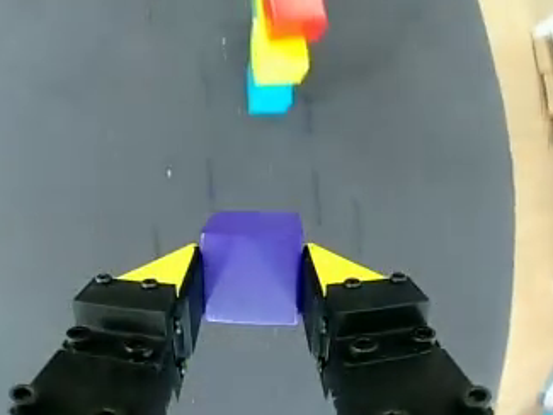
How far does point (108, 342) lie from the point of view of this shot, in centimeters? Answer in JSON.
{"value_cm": 7.2}
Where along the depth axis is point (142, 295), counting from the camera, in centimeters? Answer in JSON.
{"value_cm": 8.1}
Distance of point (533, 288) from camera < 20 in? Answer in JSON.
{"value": false}
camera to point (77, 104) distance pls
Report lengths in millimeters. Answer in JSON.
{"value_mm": 262}
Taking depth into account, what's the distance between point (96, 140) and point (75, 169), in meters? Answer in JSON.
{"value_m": 0.031}
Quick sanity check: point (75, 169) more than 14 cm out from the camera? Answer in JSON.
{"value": true}
